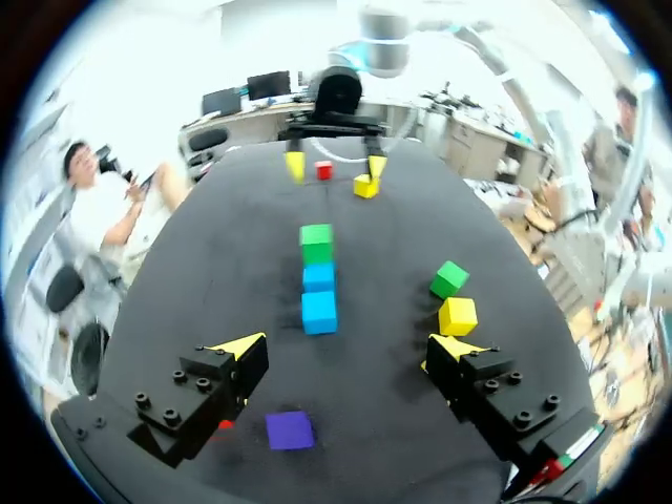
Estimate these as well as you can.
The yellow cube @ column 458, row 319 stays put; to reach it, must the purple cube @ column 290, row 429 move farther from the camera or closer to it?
Farther.
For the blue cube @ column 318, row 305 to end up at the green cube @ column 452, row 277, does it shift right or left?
Right.
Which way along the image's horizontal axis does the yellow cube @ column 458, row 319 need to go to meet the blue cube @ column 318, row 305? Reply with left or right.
Left.
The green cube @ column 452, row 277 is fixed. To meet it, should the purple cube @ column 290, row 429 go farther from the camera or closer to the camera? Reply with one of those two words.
Farther.
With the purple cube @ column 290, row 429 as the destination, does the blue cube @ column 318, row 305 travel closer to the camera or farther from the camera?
Closer.
